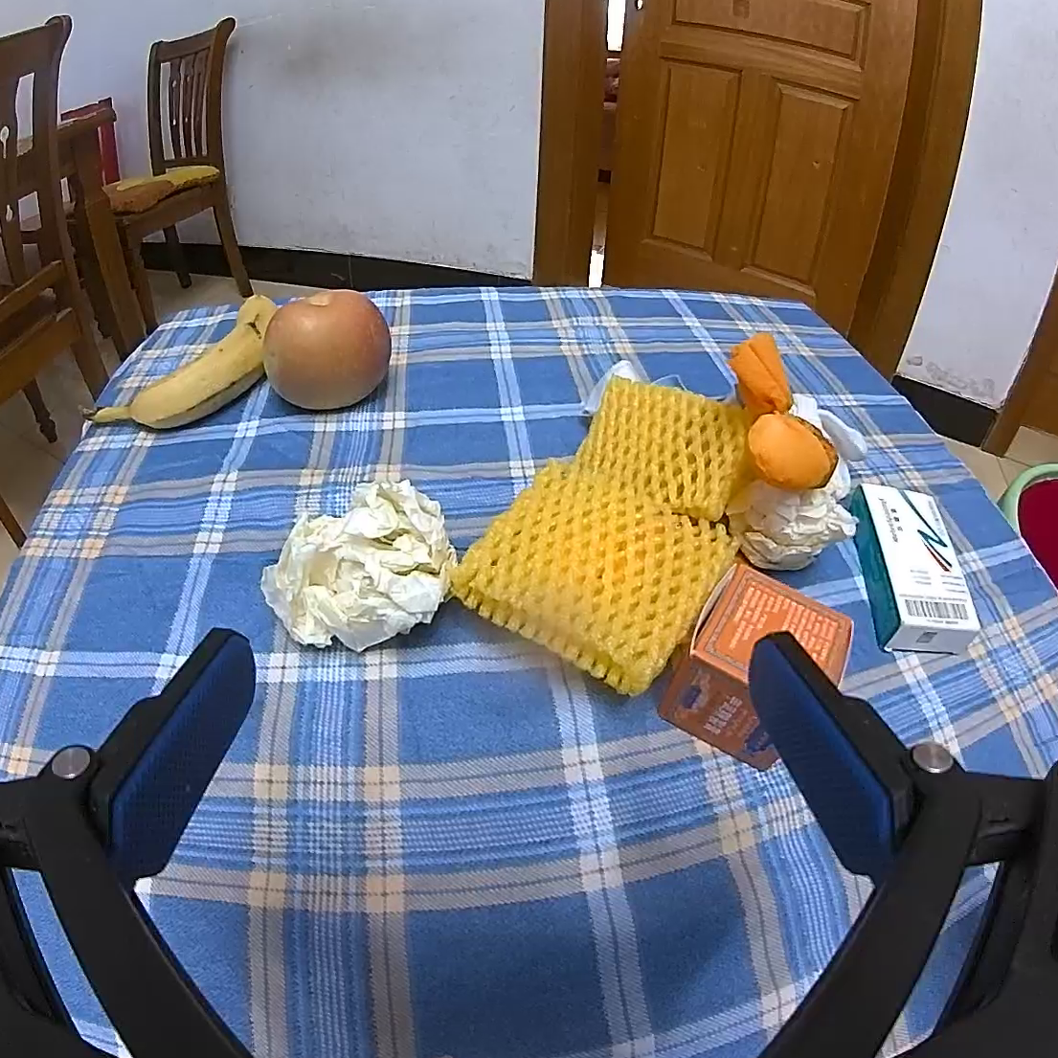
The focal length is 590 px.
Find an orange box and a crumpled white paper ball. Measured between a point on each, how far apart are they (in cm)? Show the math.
Orange box: at (740, 614), depth ≈ 17.2 cm
Crumpled white paper ball: at (363, 563), depth ≈ 19.3 cm
Gap across the image ≈ 12.3 cm
Depth gap = 19.3 - 17.2 = 2.1 cm
Straight-line distance = √(gap across the image² + depth gap²) = √(12.3² + 2.1²) = 12.5 cm
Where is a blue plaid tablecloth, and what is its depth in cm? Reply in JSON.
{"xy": [476, 799], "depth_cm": 16.6}
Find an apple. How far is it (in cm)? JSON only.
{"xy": [327, 348], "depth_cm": 28.8}
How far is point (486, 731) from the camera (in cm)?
18.5
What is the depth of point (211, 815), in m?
0.152
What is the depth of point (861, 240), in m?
1.266
